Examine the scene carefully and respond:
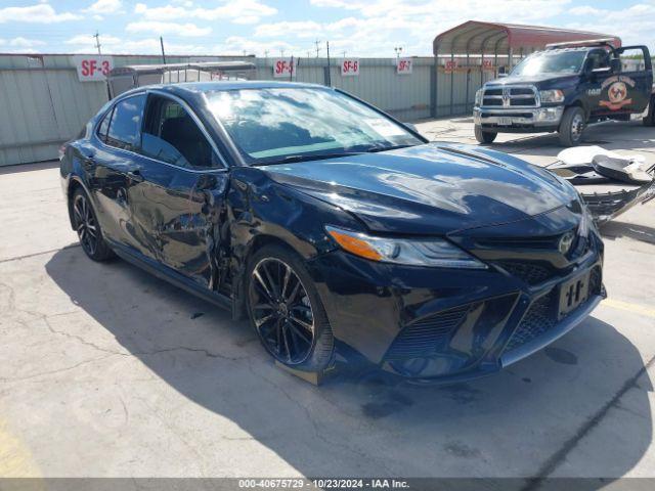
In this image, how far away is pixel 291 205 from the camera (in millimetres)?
2668

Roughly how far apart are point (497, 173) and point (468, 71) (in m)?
21.0

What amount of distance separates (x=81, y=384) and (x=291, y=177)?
169 centimetres

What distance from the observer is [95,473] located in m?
2.33

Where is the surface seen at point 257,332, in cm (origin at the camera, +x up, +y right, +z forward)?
(-51, -41, 312)

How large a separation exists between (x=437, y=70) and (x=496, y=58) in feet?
12.2

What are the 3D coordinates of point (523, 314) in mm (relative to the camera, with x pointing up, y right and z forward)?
(-304, 862, 2346)

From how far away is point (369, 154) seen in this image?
330 centimetres

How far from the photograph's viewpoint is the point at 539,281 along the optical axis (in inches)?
96.4

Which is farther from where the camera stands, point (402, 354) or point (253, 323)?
point (253, 323)

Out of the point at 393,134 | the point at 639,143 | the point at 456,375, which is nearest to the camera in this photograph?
the point at 456,375

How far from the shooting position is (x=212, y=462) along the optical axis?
2359 millimetres

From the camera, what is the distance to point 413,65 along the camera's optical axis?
20.6 metres

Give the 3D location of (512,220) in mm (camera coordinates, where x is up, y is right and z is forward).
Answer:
(117, 862, 2488)

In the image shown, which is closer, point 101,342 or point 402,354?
point 402,354

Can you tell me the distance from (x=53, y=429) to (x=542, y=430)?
2.37 metres

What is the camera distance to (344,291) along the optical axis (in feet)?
7.93

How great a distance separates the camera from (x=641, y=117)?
630 inches

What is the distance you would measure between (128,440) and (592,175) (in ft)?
16.5

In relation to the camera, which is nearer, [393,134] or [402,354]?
[402,354]

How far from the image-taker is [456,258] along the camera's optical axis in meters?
2.33

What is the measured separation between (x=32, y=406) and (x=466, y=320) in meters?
2.31

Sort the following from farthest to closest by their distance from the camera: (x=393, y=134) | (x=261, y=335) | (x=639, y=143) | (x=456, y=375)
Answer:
1. (x=639, y=143)
2. (x=393, y=134)
3. (x=261, y=335)
4. (x=456, y=375)
